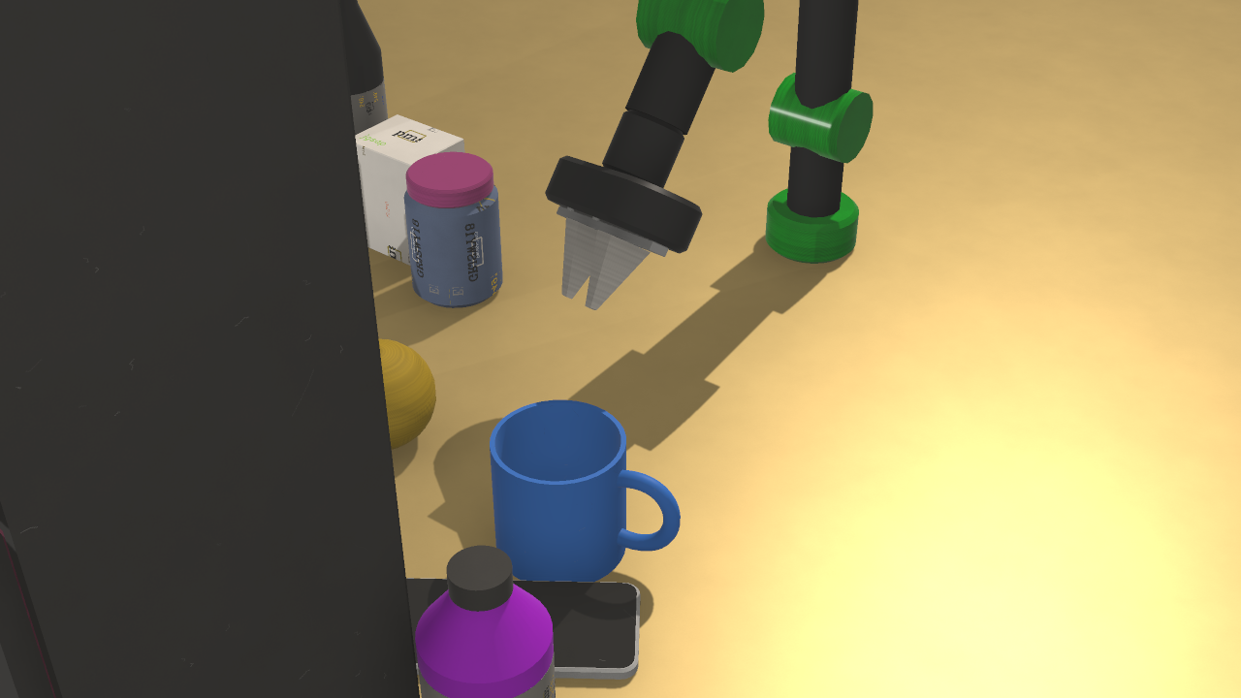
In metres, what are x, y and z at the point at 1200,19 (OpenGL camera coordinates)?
(0.617, 0.350, -1.556)

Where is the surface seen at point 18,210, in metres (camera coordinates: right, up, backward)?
(-0.186, 0.043, -0.453)

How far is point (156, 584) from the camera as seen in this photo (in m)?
0.56

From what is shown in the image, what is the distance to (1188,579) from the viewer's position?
33.66 inches

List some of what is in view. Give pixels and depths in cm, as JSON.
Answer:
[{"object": "bottle", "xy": [485, 634], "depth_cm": 66.6}, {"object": "mug", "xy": [570, 511], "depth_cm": 81.6}]

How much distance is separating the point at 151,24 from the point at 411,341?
1.983ft

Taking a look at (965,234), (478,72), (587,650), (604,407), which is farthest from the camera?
(478,72)

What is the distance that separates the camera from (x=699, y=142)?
1.32 m

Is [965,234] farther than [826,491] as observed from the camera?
Yes

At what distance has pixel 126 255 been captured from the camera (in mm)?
489

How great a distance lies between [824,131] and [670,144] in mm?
220

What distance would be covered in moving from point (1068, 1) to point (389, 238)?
862 mm

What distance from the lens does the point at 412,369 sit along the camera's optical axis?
92.7 cm

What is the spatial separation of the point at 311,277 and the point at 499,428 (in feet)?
1.00

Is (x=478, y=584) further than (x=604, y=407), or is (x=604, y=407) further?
(x=604, y=407)

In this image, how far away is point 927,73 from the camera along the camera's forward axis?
1444 mm

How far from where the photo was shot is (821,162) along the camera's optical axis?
1.11 m

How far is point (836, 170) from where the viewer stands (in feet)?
3.67
